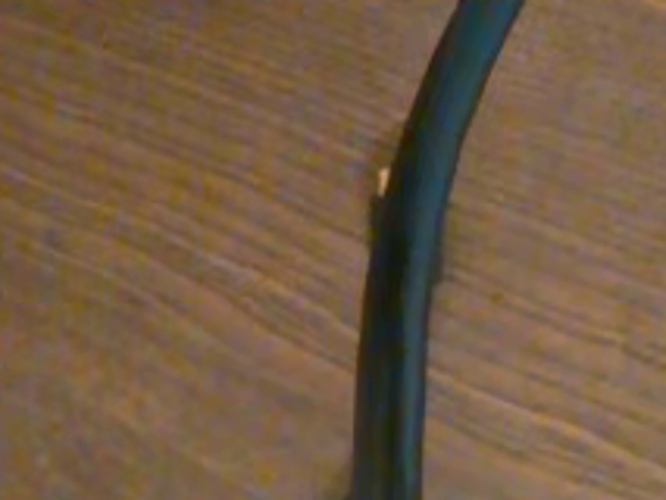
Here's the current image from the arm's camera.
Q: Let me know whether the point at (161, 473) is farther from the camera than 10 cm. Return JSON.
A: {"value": true}
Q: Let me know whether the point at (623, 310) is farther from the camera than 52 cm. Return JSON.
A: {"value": false}
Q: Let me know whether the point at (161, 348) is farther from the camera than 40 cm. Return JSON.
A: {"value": false}
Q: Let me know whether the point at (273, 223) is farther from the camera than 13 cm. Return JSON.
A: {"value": true}
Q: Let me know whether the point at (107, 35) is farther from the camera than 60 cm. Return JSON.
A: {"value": false}
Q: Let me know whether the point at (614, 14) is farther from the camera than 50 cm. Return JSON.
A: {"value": false}
